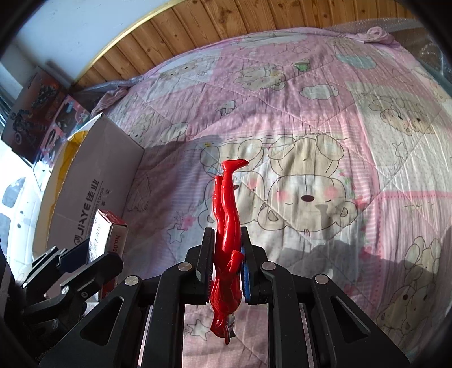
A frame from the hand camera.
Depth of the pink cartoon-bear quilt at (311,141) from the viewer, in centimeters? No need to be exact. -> 20
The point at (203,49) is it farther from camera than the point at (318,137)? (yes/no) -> yes
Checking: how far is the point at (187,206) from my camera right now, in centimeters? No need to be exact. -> 22
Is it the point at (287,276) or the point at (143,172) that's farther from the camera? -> point at (143,172)
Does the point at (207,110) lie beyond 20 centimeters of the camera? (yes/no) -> yes
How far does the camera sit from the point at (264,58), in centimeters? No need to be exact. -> 32
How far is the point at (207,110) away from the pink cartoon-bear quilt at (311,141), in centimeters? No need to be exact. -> 19
